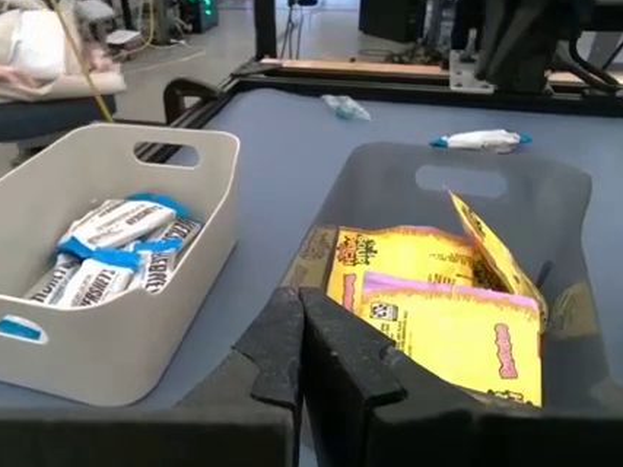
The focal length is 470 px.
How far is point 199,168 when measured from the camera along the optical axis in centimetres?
35.3

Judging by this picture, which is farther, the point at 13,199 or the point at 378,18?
the point at 378,18

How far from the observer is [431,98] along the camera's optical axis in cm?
61.0

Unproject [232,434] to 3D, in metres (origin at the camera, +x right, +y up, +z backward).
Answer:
(-0.006, -0.014, -0.034)

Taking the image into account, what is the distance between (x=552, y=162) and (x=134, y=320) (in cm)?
25.8

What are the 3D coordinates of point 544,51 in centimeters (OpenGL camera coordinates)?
(26.3, 20.7, -57.0)

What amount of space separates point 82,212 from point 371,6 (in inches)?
145.75

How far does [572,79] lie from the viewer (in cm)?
62.9

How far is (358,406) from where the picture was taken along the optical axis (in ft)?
0.213

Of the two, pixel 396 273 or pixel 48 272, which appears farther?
pixel 48 272

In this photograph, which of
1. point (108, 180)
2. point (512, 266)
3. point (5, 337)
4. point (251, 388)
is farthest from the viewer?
point (108, 180)

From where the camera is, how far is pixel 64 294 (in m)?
0.267

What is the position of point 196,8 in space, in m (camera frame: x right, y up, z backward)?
(-0.981, 1.913, -3.917)

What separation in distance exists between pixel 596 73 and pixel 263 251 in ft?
1.587

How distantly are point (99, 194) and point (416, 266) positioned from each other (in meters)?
0.261

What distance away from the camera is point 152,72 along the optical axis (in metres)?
3.204

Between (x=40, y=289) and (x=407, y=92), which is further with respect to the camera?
(x=407, y=92)

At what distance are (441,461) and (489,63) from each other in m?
0.408

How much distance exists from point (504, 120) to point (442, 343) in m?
0.424

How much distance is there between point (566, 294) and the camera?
283mm

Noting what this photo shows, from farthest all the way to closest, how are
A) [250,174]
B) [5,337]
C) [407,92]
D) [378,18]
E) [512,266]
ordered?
1. [378,18]
2. [407,92]
3. [250,174]
4. [512,266]
5. [5,337]

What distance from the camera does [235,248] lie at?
0.359 meters

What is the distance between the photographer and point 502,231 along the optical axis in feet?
1.050
